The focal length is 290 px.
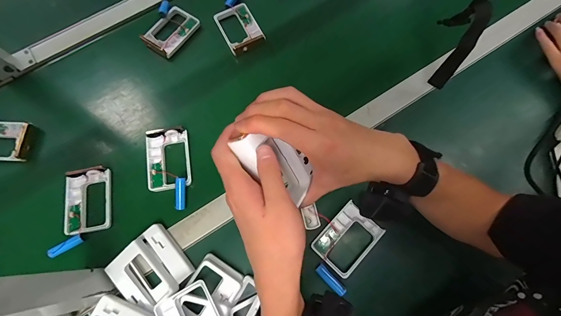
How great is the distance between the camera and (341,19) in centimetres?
50.9

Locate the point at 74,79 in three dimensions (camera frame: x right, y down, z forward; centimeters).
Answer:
(-38.8, -14.7, 55.2)

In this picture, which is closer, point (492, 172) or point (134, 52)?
point (492, 172)

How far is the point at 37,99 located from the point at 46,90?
0.073 feet

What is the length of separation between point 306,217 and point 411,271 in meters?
0.179

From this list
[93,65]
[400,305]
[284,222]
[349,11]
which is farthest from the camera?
[93,65]

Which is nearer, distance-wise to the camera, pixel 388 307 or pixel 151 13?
pixel 388 307

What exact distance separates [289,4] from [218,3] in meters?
0.142

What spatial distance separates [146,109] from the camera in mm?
516

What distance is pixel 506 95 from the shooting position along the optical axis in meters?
0.523

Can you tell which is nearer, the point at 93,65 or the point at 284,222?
the point at 284,222

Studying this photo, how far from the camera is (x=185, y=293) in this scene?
0.374 meters

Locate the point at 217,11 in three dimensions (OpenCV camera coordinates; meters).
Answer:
(-0.124, -0.287, 0.575)

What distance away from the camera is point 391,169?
28.6 centimetres

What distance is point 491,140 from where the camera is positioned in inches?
19.69

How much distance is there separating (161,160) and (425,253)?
43.7 cm

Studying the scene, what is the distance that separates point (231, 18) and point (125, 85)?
0.778 ft

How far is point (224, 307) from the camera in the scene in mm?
381

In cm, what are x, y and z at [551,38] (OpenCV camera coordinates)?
(45.7, -20.1, 49.5)

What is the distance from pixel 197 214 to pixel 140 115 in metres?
0.210

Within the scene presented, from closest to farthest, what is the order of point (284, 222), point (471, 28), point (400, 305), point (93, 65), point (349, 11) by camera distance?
point (284, 222)
point (471, 28)
point (400, 305)
point (349, 11)
point (93, 65)

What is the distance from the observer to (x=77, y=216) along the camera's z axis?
0.456 m

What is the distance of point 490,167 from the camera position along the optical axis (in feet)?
1.557
